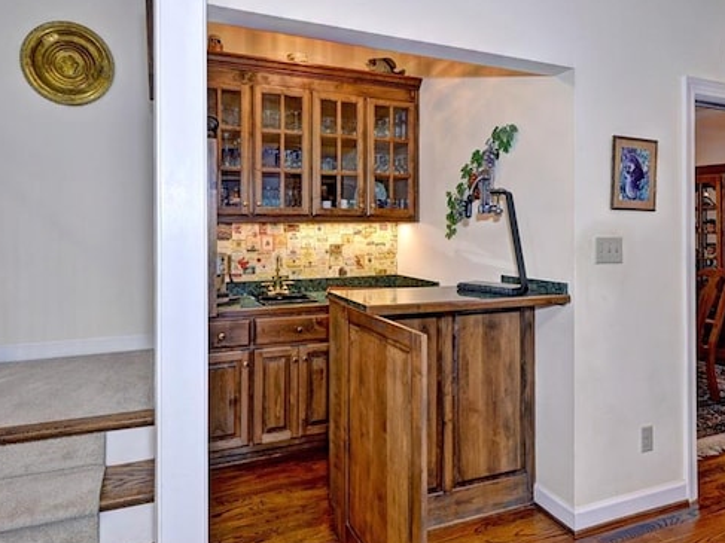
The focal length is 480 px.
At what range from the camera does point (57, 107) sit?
9.19 ft

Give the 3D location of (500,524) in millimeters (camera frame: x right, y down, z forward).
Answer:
(652, 1203, 2373)

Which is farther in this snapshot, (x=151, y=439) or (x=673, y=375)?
(x=673, y=375)

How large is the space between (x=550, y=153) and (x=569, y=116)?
0.18 m

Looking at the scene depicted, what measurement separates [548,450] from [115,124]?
3131 mm

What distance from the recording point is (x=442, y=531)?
2.30 m

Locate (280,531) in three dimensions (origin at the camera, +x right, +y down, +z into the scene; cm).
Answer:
(-39, 121, 223)

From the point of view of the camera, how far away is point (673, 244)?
2.58 m

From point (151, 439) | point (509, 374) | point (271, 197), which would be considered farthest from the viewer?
point (271, 197)

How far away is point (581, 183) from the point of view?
7.54ft

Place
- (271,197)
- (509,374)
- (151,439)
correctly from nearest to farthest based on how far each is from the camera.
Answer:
(151,439), (509,374), (271,197)

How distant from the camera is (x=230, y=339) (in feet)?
9.07

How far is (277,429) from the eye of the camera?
291 centimetres

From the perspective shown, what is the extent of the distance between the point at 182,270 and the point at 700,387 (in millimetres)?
4662

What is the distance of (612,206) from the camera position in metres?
2.38

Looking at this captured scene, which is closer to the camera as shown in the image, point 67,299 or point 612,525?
point 612,525

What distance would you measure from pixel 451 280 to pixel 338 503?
1.56 meters

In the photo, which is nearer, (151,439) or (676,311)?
(151,439)

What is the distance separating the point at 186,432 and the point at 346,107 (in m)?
2.51

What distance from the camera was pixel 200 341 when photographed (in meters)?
1.50

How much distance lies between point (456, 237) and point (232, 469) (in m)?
1.96

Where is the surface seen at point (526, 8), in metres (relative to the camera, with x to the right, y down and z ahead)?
(0.71, -1.16, 2.14)

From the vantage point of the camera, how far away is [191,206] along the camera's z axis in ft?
4.86
